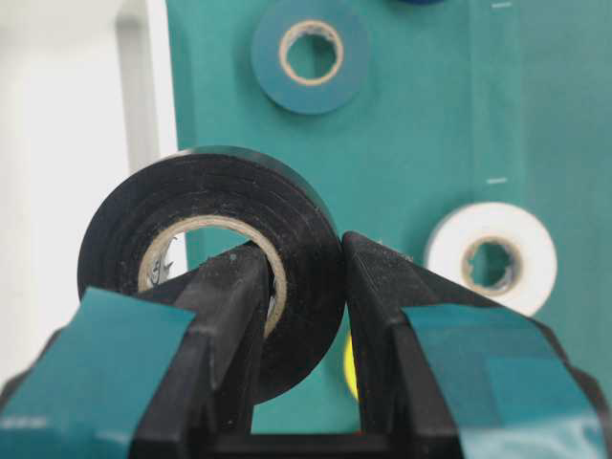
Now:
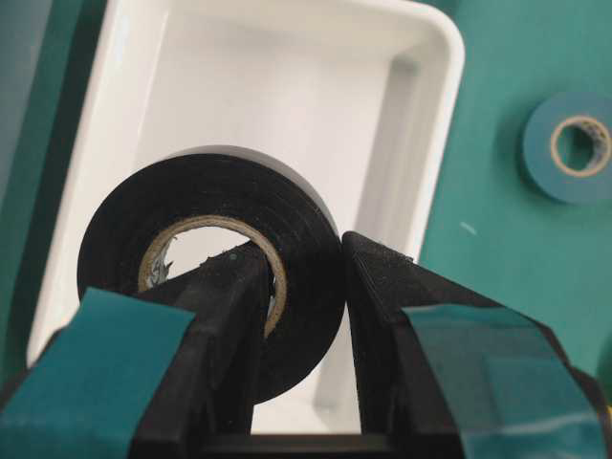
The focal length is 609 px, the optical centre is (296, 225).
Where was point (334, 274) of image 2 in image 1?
moved
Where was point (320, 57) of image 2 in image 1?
[44, 40]
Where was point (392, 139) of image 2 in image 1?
[138, 100]
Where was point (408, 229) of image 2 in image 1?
hidden
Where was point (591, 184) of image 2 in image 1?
[332, 88]
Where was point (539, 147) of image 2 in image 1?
[271, 66]
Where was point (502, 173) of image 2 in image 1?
[252, 102]
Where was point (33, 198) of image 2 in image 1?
out of view
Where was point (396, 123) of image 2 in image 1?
[137, 83]
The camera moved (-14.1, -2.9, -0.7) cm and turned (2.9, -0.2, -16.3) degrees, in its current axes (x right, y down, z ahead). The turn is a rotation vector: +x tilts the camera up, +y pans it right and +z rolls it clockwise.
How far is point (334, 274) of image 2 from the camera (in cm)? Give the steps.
Match in image 1: it moved, so can't triangulate
Depth by eye ≈ 15.4 cm
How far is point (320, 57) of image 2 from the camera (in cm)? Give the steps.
Match in image 1: (44, 40)
Lens distortion: small
Corrected for the turn = (44, 40) rotated by (-2.9, 0.2, 16.3) degrees = (107, 12)
Disparity in x = 107 - 320 = -213 px
Pixels from centre = 107 - 296 = -189 px
Depth = (focal length × move right - pixels from centre × move ahead) / disparity = (609 × (-14.1) - (-189) × (-0.7)) / (-213) = (-8586.9 - 132.3) / (-213) = -8719.2 / (-213) = 40.9 cm
